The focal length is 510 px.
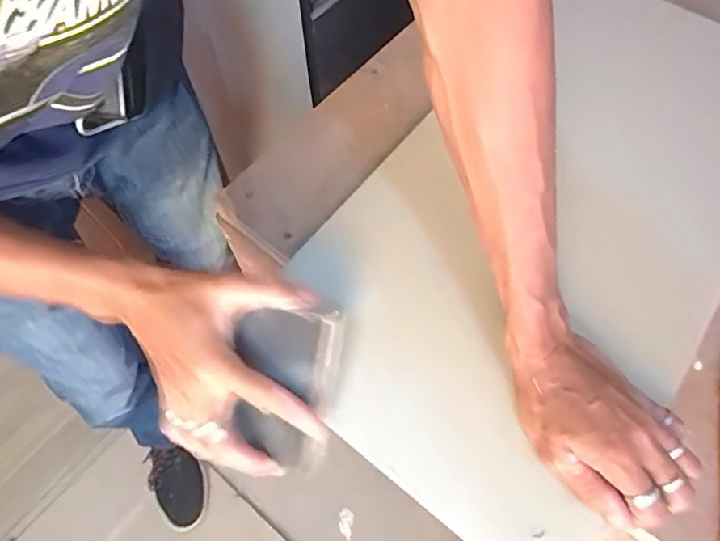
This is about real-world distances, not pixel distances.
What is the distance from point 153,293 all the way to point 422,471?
22.4cm

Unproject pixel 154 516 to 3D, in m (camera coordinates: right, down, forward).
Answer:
(-0.416, 0.496, 1.082)

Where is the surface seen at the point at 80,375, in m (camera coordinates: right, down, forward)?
(-0.344, 0.128, 0.649)

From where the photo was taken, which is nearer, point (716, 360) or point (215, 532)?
point (716, 360)

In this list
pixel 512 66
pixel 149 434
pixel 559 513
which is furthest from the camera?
pixel 149 434

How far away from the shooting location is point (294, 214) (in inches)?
19.21

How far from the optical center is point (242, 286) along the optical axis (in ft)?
1.180

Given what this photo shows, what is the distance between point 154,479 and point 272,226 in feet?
2.601

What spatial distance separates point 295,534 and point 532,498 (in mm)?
829

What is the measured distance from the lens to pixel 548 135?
29.0 centimetres

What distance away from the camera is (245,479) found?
1.107 meters

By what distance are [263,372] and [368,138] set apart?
0.925 ft

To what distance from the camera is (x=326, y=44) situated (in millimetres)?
1178

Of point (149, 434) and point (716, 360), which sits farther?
point (149, 434)

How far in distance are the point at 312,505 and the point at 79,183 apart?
81.7 cm

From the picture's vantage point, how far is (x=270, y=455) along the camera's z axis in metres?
0.381

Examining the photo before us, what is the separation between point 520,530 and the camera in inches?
13.79

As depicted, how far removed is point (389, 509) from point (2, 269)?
3.091ft

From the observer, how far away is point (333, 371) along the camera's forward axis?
1.205 feet

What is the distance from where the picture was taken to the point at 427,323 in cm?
41.5

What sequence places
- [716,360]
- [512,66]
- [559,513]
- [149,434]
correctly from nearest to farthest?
[512,66], [559,513], [716,360], [149,434]

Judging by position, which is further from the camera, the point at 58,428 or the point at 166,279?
the point at 58,428

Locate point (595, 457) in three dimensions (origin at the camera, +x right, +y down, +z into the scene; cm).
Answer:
(15.4, 12.1, 33.6)
